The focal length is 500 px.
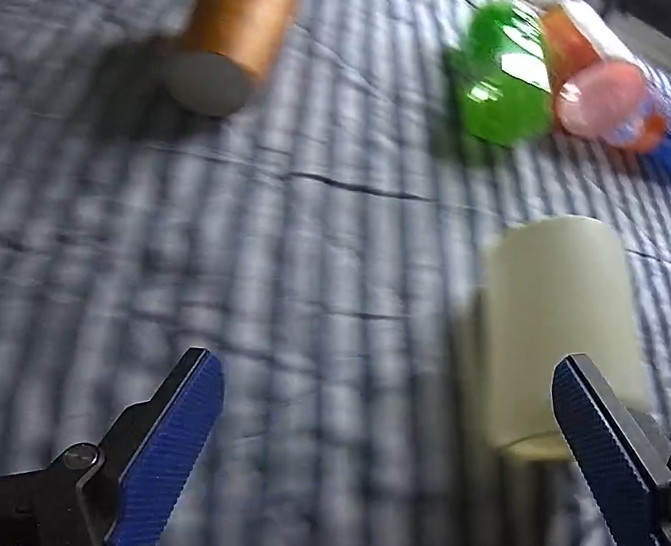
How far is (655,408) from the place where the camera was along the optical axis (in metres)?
0.253

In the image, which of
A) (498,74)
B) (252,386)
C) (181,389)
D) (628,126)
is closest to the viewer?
(181,389)

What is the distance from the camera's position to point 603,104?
34.4cm

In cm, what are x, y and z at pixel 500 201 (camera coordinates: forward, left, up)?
(30.6, -10.7, 4.5)

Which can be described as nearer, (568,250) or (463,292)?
(568,250)

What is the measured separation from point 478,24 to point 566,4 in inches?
4.05

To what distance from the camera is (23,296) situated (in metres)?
0.192

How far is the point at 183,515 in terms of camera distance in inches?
6.76

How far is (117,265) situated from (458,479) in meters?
0.182

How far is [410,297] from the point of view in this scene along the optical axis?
25.0 centimetres

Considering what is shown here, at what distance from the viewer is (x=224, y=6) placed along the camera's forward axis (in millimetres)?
241

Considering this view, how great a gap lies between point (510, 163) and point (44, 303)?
0.303m

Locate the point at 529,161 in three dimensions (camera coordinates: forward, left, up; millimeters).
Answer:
(338, -142, 81)

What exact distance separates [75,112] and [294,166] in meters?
0.135

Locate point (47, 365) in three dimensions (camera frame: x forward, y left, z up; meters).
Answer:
(0.182, 0.122, -0.042)

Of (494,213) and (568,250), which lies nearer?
(568,250)

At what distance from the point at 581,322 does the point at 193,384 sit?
0.523ft

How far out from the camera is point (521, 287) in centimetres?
21.3

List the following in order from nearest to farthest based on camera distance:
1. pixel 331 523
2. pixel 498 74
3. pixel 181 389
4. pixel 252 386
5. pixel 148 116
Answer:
pixel 181 389 → pixel 331 523 → pixel 252 386 → pixel 148 116 → pixel 498 74

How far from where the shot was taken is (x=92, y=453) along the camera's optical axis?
78 millimetres

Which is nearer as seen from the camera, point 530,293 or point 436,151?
point 530,293

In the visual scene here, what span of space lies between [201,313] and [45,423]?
8.7 centimetres

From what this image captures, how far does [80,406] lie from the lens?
17.9 cm
